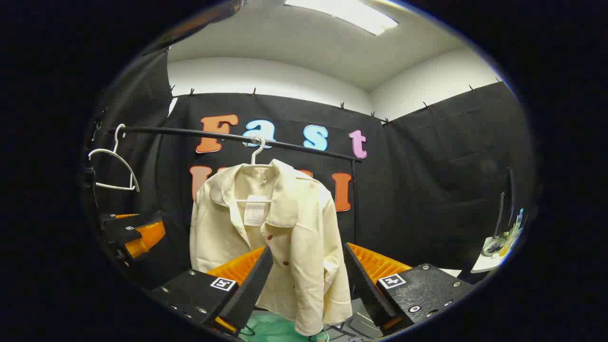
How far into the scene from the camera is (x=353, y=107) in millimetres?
2402

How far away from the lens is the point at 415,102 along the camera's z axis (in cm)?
160.6

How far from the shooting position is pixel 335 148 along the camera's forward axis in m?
1.09

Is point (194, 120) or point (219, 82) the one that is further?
point (219, 82)

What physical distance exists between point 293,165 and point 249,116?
536mm

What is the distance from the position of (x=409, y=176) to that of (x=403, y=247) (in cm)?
71.5

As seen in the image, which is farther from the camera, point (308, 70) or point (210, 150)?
point (308, 70)

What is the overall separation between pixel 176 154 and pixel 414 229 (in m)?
1.88

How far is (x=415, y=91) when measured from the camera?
1.59 metres

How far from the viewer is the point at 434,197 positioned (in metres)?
0.85

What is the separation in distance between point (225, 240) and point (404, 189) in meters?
1.33

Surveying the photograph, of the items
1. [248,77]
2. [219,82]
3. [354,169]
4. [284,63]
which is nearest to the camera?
[354,169]

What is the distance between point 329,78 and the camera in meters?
2.48

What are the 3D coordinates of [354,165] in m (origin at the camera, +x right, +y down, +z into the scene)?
(0.205, -0.044, 0.613)

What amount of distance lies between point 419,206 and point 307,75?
9.494 feet

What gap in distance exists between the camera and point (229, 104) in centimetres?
96.4

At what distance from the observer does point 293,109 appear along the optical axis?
1105 mm

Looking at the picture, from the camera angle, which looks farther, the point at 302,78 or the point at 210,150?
the point at 302,78

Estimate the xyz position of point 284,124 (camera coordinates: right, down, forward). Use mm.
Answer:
(-148, -408, 1031)

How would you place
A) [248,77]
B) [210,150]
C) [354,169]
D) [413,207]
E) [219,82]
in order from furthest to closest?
[248,77], [219,82], [413,207], [210,150], [354,169]

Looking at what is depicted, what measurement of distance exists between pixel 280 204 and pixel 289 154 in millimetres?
697

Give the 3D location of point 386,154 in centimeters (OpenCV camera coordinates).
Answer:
(76.5, -22.0, 127.7)

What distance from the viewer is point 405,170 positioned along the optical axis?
1.14 meters
